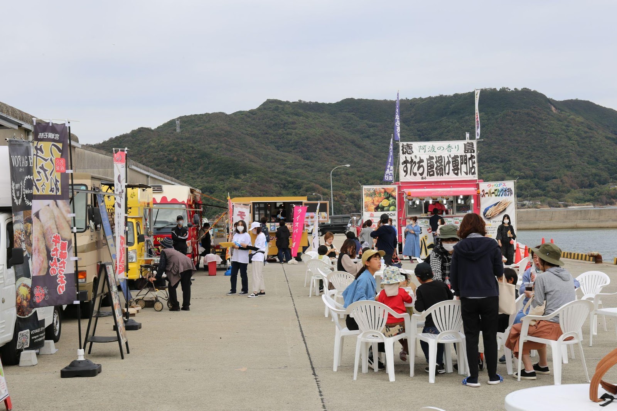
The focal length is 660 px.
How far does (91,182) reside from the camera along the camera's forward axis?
1308cm

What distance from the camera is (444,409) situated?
5.96m

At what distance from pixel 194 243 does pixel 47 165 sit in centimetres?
1413

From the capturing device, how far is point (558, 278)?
7016mm

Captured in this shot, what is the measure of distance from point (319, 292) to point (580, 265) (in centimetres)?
1072

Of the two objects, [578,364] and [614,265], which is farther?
[614,265]

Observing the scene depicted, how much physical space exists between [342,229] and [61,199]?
45.7 m

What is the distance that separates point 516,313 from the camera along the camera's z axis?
7.43m

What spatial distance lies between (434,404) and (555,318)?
1.80m

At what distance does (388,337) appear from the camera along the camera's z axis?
282 inches

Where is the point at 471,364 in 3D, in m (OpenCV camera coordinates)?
(1.64, 1.59, 6.62)

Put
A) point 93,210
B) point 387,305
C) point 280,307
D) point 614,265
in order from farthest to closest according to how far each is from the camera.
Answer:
point 614,265
point 280,307
point 93,210
point 387,305

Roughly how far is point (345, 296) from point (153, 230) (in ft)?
42.4

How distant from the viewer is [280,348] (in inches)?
353

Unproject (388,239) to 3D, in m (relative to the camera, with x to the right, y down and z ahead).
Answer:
(1.81, 0.77, 14.99)

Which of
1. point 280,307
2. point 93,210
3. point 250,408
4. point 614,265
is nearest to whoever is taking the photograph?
point 250,408

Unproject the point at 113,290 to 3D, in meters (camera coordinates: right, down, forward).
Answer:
(-2.49, 1.09, 8.44)

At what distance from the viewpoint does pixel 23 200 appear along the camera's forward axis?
759 cm

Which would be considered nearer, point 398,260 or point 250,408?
point 250,408

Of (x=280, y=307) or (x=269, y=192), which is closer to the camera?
(x=280, y=307)

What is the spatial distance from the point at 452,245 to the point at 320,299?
705cm

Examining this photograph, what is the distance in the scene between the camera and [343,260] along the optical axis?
11.6 metres

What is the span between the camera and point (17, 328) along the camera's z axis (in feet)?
25.8
